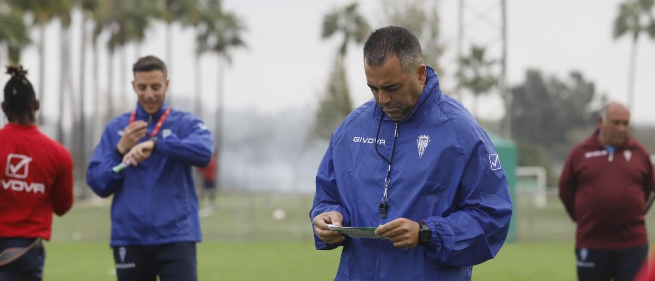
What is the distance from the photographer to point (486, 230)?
4.07 metres

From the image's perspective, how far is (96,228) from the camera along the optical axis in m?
22.6

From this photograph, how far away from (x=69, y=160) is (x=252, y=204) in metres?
16.8

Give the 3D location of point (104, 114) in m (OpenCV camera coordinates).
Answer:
(-16.50, -1.91, 64.75)

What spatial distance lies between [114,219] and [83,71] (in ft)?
152

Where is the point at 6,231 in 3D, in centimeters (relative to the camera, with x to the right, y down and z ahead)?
(-226, 64, 617)

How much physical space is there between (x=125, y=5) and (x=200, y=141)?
50.3m

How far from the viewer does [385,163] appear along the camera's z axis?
4211 mm

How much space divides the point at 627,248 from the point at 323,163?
446 centimetres

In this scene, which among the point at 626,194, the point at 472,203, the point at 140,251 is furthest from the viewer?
the point at 626,194

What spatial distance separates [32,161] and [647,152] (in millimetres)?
5539

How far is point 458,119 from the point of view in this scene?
419 centimetres

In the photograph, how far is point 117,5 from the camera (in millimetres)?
55094

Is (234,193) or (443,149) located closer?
(443,149)

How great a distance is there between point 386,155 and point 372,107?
0.34m

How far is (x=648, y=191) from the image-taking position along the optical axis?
8359 mm

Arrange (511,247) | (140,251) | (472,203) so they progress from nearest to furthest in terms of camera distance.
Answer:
1. (472,203)
2. (140,251)
3. (511,247)

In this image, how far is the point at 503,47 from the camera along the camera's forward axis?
21922 mm

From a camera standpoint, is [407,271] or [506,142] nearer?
[407,271]

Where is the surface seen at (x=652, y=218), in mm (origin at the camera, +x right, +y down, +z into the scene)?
(8812, 2104, 23797)

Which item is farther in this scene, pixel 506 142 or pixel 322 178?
pixel 506 142

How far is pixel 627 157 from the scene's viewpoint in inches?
320

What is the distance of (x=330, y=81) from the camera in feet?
171
